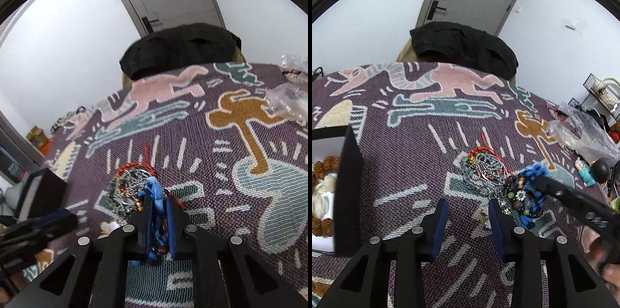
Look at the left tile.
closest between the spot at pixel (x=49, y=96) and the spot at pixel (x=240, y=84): The spot at pixel (x=240, y=84).
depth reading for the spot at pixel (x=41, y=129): 1.90 m.
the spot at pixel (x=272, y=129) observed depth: 0.15 m.
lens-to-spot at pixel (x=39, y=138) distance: 1.89 m.
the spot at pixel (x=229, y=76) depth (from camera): 0.28 m.
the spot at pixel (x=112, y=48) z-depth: 1.20 m.
